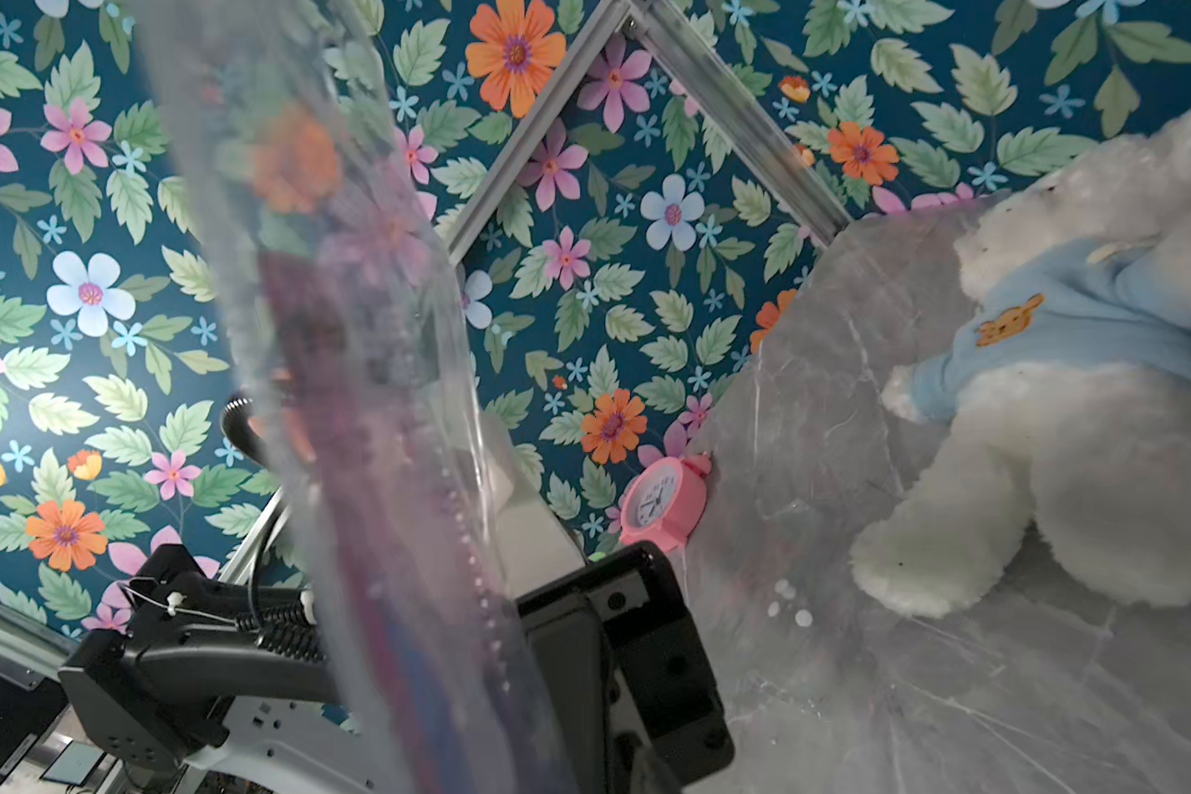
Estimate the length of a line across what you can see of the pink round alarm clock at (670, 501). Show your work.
Real span ≈ 10.7 cm
Edge pixels: (621, 496), (705, 506)
Span in pixels = √((705 - 621)² + (506 - 496)²) = 85 px
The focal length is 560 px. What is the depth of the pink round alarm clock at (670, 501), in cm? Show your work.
Depth = focal length · real span / span in pixels = 560 · 10.7 / 85 = 70.5 cm
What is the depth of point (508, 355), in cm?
75.1
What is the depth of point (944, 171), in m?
0.57
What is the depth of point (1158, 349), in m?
0.28
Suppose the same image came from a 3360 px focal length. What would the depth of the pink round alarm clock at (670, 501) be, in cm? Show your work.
Depth = focal length · real span / span in pixels = 3360 · 10.7 / 85 = 423.0 cm
